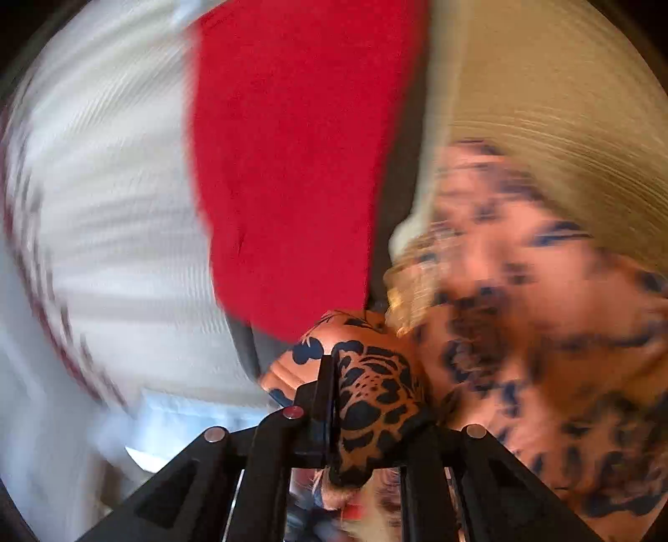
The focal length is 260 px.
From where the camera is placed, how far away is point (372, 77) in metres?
0.277

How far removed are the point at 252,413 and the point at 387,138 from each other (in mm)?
1498

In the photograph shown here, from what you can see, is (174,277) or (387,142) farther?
(174,277)

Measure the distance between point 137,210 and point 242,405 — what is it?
47.43 inches

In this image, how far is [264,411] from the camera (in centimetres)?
132.9

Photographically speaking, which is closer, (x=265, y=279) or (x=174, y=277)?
(x=265, y=279)

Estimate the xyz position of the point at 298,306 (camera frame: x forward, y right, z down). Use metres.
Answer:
(0.575, -0.095, 0.046)

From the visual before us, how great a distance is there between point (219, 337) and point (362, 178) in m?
1.071

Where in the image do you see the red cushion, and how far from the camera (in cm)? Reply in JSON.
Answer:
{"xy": [292, 167], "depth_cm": 40.3}

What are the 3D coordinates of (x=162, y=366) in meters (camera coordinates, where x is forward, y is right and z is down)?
(1.228, -1.087, 0.492)

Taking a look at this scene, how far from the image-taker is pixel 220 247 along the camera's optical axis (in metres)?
0.618

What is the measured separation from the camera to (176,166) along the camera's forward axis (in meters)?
0.677

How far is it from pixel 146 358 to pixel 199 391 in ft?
1.331

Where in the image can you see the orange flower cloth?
[376, 400]

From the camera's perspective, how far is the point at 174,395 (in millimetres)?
1281

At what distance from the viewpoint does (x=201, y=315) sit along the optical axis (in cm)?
105.8

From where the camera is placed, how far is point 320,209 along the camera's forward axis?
426 millimetres

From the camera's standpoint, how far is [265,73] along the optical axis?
31.8 centimetres

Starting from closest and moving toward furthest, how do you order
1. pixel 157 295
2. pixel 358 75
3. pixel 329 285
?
pixel 358 75 → pixel 329 285 → pixel 157 295
